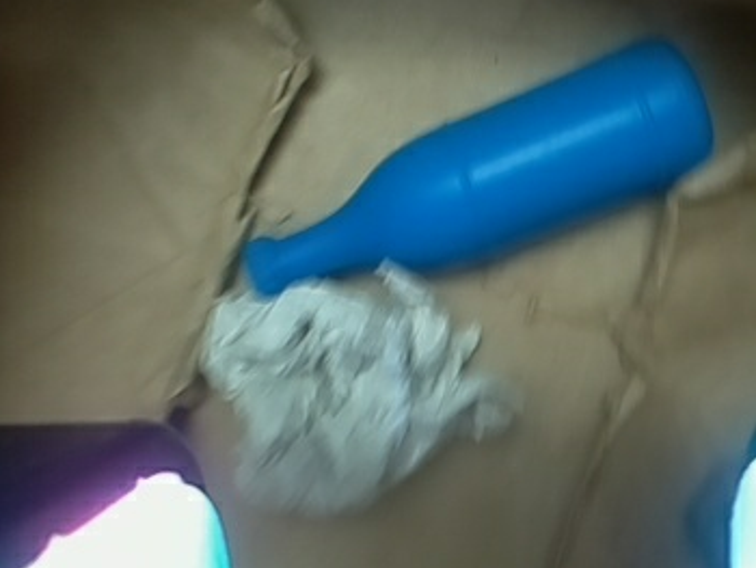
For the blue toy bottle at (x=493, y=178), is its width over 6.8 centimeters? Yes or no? No.
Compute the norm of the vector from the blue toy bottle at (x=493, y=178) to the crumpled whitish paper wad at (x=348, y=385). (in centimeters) 5.5 centimeters.
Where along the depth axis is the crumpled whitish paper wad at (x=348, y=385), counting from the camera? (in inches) 6.0 inches.
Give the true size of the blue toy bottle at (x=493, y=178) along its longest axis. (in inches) 4.3 inches.
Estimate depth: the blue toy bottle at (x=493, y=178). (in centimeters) 15.8 centimeters.
